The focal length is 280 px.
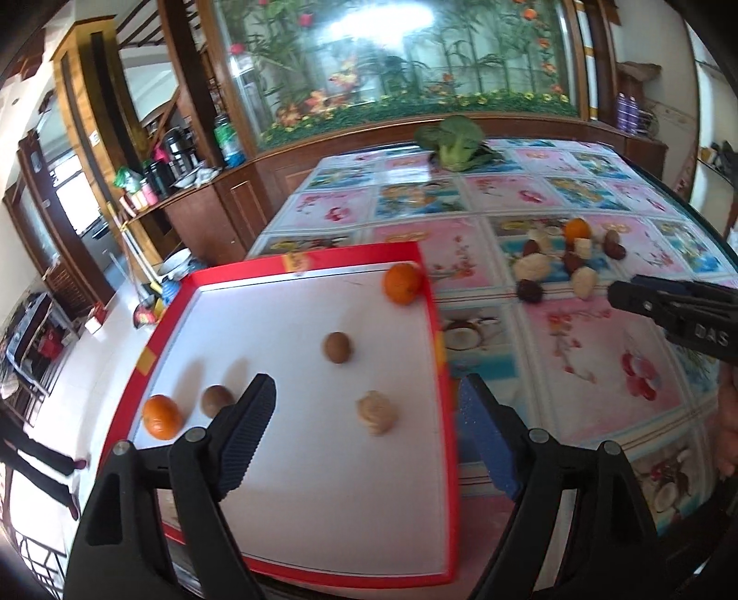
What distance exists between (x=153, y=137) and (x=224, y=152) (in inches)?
33.88

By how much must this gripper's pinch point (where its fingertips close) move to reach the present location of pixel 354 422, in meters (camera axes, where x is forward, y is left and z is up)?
(0.038, 0.007, -0.040)

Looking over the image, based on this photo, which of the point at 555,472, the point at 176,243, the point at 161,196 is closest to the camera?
the point at 555,472

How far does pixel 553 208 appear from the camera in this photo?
1.026ft

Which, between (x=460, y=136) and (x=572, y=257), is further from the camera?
(x=460, y=136)

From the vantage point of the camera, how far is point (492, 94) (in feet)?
3.317

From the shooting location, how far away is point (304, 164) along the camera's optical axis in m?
1.283

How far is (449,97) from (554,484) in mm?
1492

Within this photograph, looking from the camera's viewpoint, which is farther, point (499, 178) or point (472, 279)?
point (499, 178)

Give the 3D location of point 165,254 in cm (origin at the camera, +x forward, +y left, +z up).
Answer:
(168.3, 147.2, 36.8)

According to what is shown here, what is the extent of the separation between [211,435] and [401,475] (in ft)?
0.373

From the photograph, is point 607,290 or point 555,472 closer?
point 555,472

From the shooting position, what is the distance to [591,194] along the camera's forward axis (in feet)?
1.079

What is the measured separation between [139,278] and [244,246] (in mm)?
1139

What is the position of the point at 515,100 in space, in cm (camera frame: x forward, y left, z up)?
(99.9, -75.2, 102.2)

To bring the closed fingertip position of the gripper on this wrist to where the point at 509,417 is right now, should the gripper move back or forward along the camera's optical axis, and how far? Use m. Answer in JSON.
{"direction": "back", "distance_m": 0.054}

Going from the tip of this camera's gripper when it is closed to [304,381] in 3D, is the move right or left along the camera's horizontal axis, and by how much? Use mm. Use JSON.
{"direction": "left", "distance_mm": 45}

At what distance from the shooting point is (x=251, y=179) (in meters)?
1.318

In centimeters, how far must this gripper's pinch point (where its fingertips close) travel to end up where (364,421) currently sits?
4.4

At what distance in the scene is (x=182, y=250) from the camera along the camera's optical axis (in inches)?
63.38

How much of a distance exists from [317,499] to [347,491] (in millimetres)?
19

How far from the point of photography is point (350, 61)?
0.964 meters

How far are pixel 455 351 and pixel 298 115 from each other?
142.1cm

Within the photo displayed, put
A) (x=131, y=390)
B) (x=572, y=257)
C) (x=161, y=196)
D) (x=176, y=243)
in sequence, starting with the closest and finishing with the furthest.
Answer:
(x=131, y=390)
(x=572, y=257)
(x=161, y=196)
(x=176, y=243)

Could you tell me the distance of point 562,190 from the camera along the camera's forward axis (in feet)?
1.136

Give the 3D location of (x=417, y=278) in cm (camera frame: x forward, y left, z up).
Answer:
(22.4, -4.1, 2.1)

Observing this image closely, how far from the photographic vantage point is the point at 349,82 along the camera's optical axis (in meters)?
1.043
